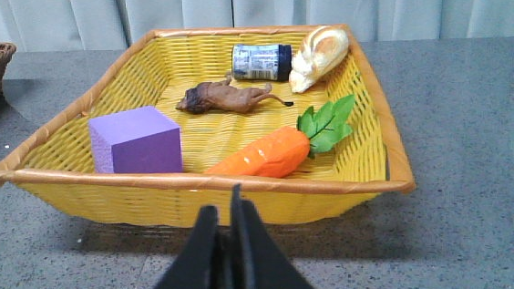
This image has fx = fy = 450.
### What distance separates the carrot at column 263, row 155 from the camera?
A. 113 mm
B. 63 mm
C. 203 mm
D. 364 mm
D.

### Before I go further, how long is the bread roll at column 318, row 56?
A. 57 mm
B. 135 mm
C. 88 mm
C.

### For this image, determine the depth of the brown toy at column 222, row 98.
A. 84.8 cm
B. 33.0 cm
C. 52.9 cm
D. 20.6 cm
C.

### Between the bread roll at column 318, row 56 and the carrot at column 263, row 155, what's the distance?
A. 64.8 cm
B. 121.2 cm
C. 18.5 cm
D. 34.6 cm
C.

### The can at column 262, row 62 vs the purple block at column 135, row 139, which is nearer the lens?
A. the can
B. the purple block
B.

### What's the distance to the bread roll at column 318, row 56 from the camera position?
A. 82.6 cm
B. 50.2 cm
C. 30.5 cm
B.

